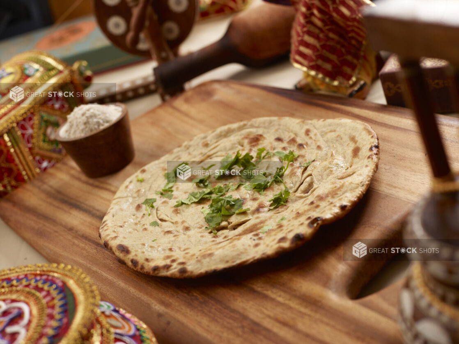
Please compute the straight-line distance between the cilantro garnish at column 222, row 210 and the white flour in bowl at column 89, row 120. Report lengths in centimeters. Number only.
16.7

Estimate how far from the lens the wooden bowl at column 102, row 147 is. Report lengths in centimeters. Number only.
55.7

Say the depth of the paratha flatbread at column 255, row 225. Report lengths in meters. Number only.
0.433

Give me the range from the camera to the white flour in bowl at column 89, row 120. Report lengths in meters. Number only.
0.552

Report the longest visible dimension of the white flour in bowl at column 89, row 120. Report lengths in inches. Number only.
2.2

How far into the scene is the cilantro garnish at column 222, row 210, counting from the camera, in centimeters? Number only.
45.2

